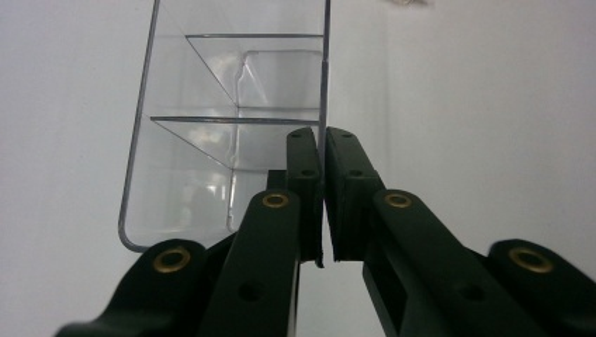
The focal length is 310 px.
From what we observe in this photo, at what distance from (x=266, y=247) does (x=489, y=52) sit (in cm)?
21.0

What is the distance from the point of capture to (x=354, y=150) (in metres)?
0.096

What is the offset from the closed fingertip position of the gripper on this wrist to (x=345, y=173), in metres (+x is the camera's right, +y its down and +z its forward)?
(0.008, 0.006, -0.025)

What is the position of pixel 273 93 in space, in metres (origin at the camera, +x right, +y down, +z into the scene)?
(-0.017, -0.051, 0.206)

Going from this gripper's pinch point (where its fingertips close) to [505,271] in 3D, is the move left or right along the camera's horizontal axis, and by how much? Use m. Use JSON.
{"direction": "right", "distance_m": 0.035}

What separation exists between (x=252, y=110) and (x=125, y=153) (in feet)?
0.303

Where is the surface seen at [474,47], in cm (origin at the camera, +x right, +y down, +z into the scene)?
(11.6, -8.0, 19.9)

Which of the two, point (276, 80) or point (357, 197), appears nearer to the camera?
point (357, 197)

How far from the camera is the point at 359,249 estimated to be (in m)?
0.086

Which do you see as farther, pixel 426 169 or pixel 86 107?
pixel 86 107

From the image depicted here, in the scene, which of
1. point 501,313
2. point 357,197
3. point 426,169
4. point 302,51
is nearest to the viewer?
point 501,313

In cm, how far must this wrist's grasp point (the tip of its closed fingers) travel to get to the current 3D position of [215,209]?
10.8

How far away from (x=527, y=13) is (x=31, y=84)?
35.2 centimetres

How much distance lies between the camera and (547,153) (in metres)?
0.184

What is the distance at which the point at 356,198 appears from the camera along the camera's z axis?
0.270ft

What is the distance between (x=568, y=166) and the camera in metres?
0.181

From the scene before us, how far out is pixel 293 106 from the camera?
0.668 feet

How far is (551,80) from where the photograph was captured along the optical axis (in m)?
0.191

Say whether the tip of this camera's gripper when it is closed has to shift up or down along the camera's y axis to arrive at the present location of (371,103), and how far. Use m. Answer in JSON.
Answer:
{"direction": "up", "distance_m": 0.038}

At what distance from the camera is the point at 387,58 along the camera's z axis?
20.3 cm

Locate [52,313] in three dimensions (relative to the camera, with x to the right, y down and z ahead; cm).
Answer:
(-15.7, 9.3, 19.4)

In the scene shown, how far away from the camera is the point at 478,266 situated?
56mm

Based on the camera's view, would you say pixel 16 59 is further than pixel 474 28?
Yes

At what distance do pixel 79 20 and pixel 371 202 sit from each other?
0.884 ft

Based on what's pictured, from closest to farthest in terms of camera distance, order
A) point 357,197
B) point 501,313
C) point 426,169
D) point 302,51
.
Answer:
point 501,313, point 357,197, point 426,169, point 302,51

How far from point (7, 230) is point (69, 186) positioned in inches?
2.00

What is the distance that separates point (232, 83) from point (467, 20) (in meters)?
0.164
